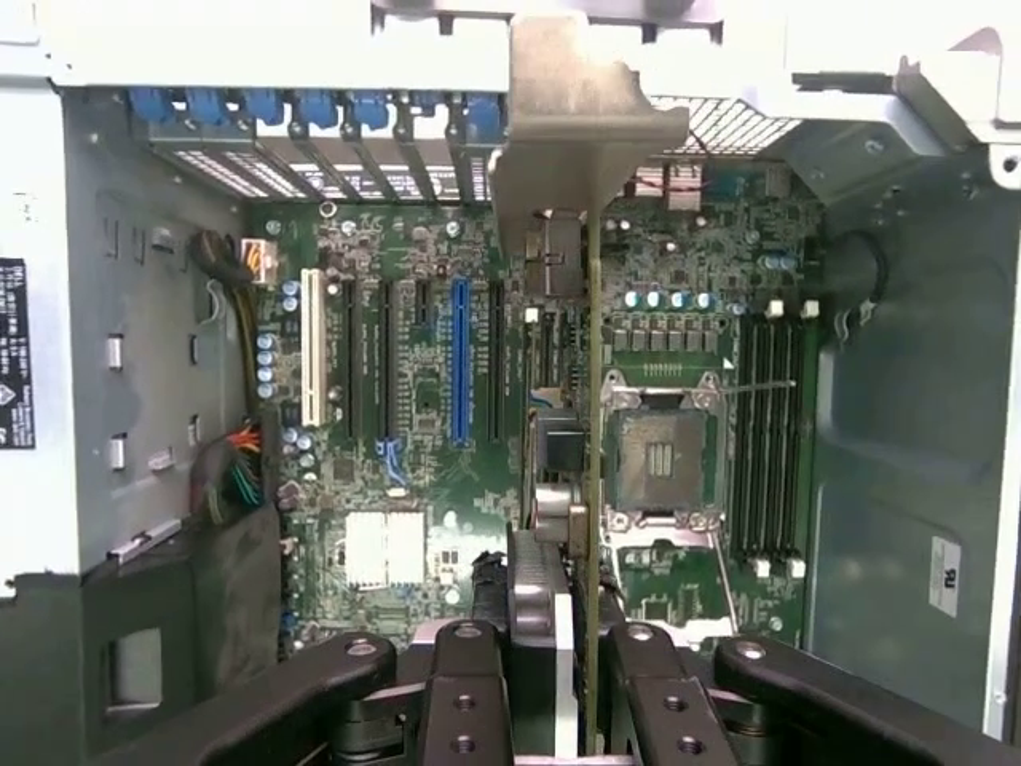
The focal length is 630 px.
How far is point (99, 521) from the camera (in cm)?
22.7
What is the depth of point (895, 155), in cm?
23.7
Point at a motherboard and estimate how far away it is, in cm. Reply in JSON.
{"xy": [423, 358], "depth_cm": 35.8}
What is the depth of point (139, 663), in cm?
23.5
